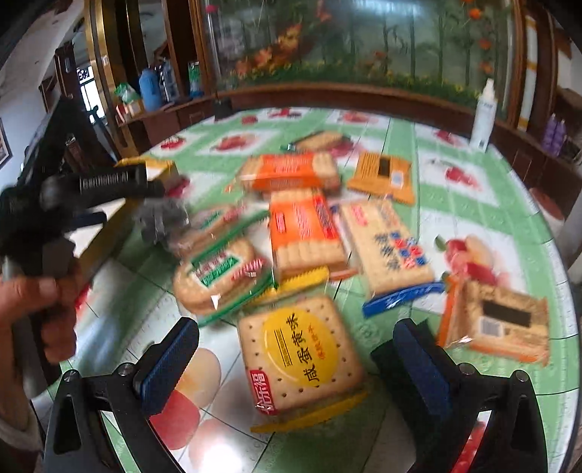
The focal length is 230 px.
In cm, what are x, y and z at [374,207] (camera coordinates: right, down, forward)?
(7.9, -2.8, 21.2)

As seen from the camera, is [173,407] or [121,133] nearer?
[173,407]

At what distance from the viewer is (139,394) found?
0.164 ft

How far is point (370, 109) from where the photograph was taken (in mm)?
1018

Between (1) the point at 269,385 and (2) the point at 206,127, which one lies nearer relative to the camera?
(1) the point at 269,385

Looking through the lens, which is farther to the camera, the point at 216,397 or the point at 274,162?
the point at 274,162

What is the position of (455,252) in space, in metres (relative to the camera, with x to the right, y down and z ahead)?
(0.161, 0.013, 0.187)

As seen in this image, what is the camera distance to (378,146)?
0.36 m

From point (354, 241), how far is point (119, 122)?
89.93 inches

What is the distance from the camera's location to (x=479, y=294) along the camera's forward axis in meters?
0.13

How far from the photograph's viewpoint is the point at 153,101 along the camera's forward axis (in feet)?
4.27

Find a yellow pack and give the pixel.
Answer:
(300, 358)

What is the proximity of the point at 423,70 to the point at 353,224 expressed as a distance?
1.21 m

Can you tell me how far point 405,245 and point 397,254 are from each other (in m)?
0.01

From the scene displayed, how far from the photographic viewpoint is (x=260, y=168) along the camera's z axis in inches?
9.55

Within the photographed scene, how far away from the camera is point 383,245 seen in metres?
0.18

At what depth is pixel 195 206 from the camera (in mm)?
280

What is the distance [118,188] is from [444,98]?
1325 mm
